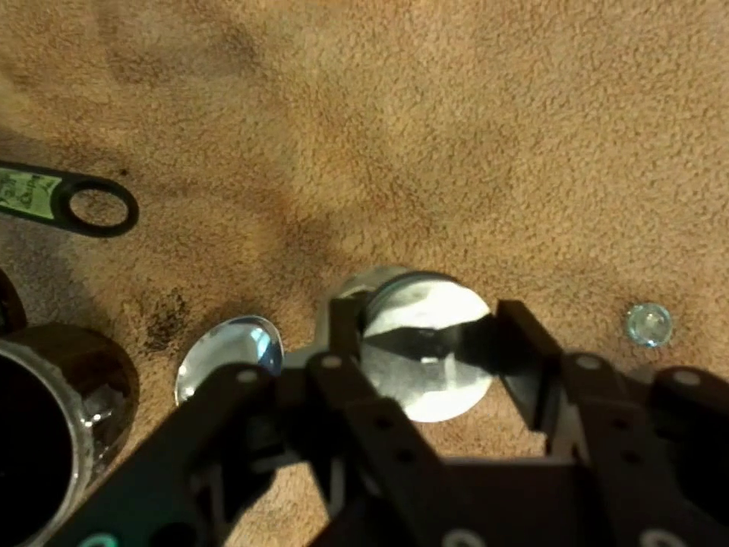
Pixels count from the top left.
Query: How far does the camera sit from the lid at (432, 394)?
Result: 0.174 metres
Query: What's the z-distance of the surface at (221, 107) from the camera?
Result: 0.250 metres
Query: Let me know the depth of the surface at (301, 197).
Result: 0.256 metres
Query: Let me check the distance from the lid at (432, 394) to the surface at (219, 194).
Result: 0.139 metres
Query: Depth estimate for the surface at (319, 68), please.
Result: 0.254 metres
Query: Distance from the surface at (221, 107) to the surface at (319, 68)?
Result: 0.048 metres
